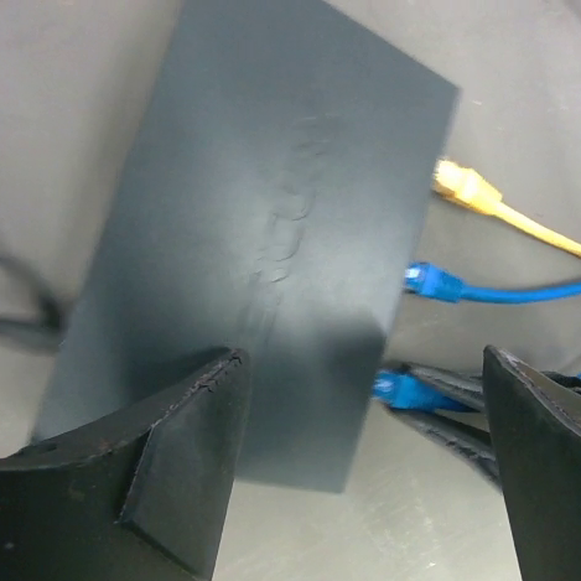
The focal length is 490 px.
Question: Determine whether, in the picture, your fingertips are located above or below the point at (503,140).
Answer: below

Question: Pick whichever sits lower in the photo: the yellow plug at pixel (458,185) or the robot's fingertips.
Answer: the robot's fingertips

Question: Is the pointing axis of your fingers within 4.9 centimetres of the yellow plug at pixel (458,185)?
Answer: yes

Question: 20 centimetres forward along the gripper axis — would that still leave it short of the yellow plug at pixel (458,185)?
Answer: no

